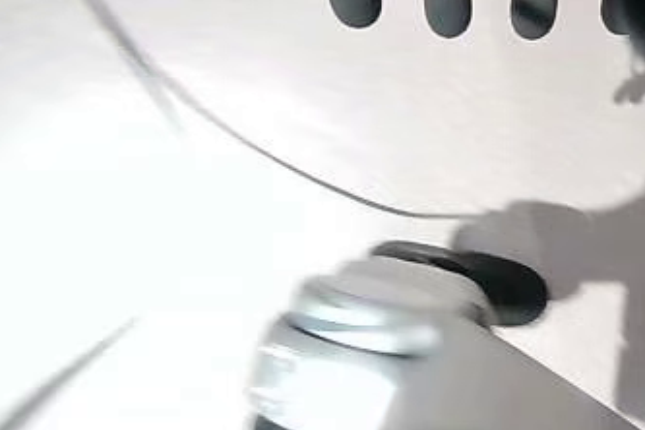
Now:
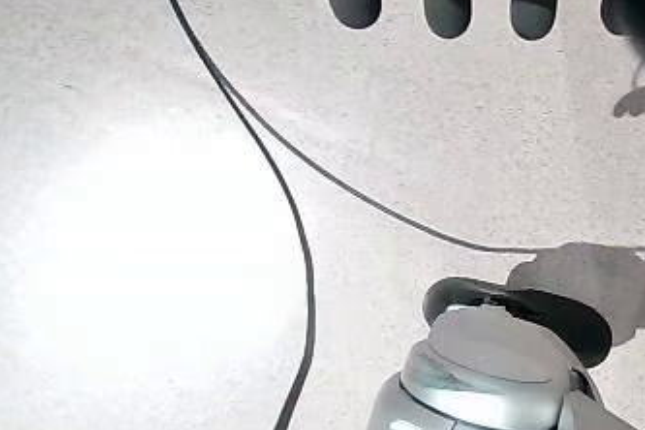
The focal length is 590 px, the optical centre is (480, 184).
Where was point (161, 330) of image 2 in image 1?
[90, 311]
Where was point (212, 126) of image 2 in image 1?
[129, 102]
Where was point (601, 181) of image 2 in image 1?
[534, 139]
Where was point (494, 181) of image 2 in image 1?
[426, 144]
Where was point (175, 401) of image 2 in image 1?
[108, 381]
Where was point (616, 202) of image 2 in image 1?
[550, 160]
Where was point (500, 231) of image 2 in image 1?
[435, 194]
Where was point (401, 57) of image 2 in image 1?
[324, 23]
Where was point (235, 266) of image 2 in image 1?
[162, 242]
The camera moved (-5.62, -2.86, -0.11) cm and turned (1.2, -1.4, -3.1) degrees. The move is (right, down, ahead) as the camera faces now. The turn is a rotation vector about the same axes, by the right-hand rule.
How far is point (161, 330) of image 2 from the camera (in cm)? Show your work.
Same point in image 1: (90, 311)
Lens distortion: small
Without the rotation = (90, 311) rotated by (-1.2, 1.4, 3.1) degrees = (102, 301)
Shift in x = 102 - 161 = -59 px
Pixels from centre = 102 - 480 = -378 px
Depth = (focal length * move right - pixels from centre * move ahead) / shift = (590 * (-5.62) - (-378) * (-0.11)) / (-59) = (-3315.8 - 41.58) / (-59) = -3357.38 / (-59) = 56.9 cm
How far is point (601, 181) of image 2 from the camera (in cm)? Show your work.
Same point in image 1: (534, 139)
Lens distortion: small
Without the rotation = (534, 139) rotated by (-1.2, 1.4, 3.1) degrees = (551, 155)
Shift in x = 551 - 601 = -50 px
Pixels from centre = 551 - 480 = 71 px
Depth = (focal length * move right - pixels from centre * move ahead) / shift = (590 * (-5.62) - 71 * (-0.11)) / (-50) = (-3315.8 - (-7.81)) / (-50) = -3307.99 / (-50) = 66.2 cm
